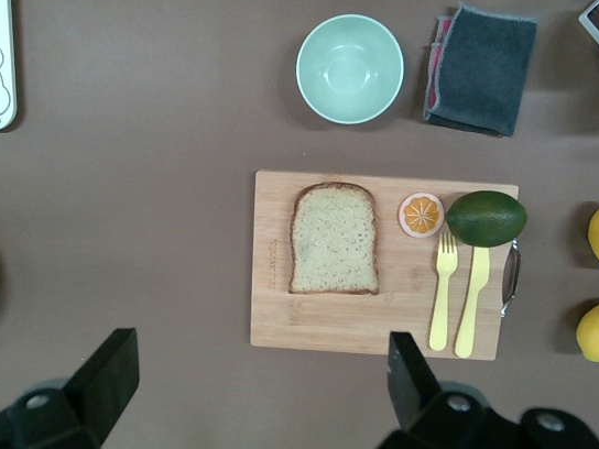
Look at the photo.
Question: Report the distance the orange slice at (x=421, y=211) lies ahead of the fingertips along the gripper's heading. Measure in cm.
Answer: 36.6

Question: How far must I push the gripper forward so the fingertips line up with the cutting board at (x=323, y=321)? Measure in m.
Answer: 0.384

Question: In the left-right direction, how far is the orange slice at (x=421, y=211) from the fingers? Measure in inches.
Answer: right by 6.7

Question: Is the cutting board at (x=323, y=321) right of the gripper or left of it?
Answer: right

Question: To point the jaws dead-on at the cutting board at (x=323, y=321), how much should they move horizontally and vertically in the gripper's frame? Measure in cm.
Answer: right by 5.1, then down by 16.5

